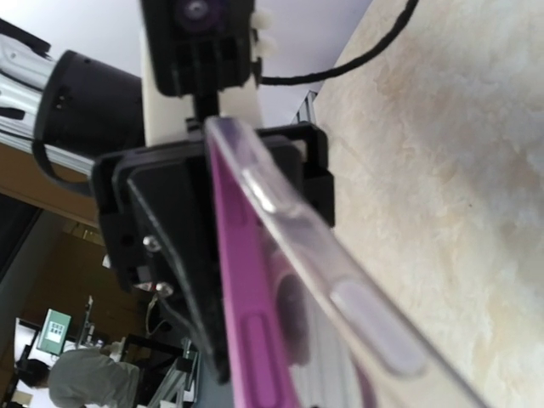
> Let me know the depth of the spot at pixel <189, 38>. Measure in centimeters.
14 cm
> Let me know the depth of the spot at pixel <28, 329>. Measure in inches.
123 in
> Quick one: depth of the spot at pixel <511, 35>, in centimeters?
27 cm
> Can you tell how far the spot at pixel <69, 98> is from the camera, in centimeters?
21 cm
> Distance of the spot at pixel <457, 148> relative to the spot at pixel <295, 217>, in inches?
10 in
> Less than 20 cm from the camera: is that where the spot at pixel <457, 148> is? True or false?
false
